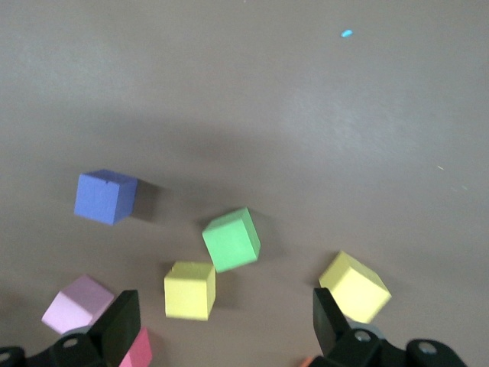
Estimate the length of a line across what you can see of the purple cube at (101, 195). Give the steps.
Physical size ≈ 7.7 cm
Edges: (77, 191), (133, 201)
Apparent size = √((133 − 77)² + (201 − 191)²) = 57 px
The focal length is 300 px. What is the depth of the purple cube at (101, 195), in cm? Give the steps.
Distance from the camera = focal length × physical size / apparent size = 300 × 7.7 / 57 = 40.5 cm
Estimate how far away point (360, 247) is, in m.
0.432
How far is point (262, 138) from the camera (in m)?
0.419
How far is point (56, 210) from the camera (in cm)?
47.6
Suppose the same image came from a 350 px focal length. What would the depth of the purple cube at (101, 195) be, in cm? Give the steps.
Distance from the camera = focal length × physical size / apparent size = 350 × 7.7 / 57 = 47.3 cm
